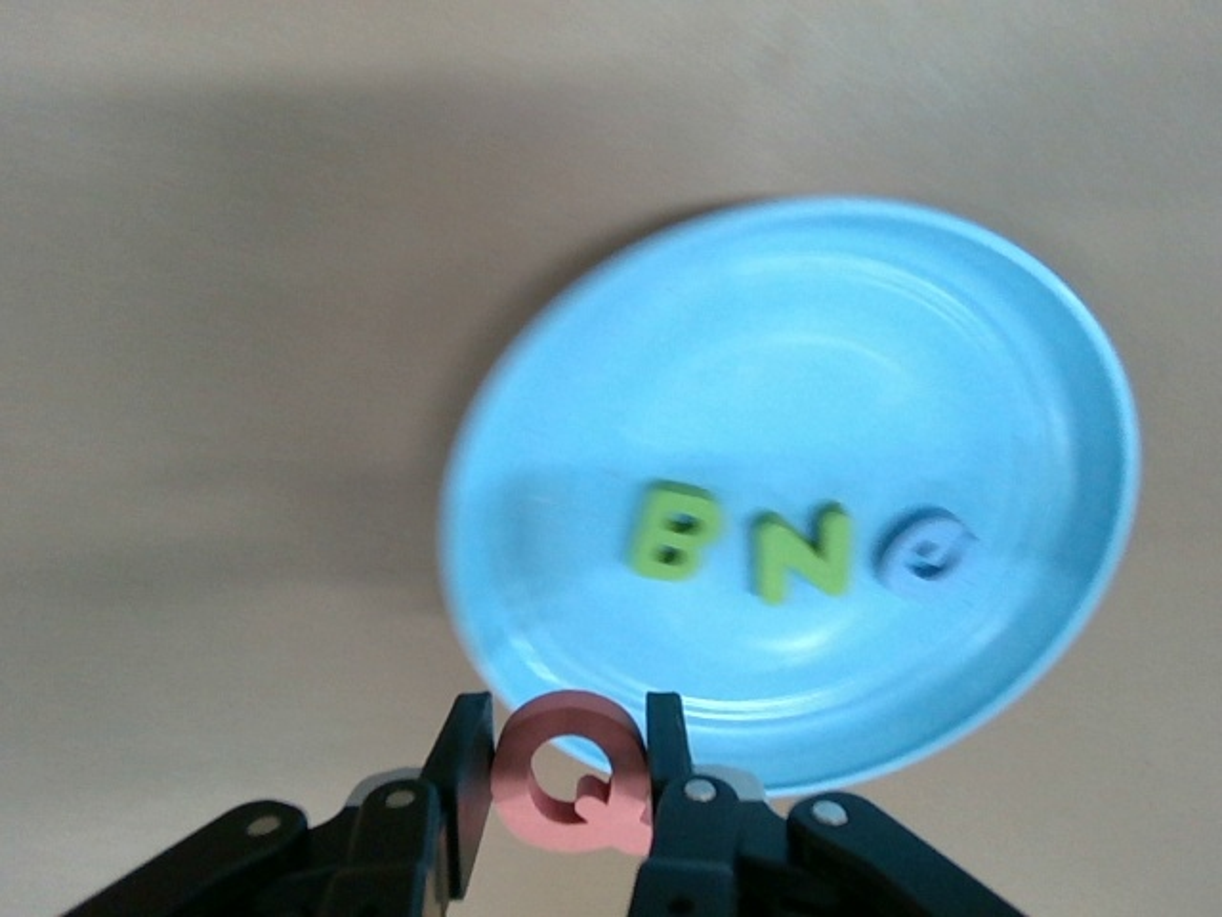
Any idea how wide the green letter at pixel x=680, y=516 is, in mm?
22 mm
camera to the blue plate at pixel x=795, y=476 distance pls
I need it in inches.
8.9 in
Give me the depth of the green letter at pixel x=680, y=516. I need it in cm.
22.9 cm
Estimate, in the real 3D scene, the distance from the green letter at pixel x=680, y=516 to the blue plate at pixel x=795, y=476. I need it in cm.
3.7 cm
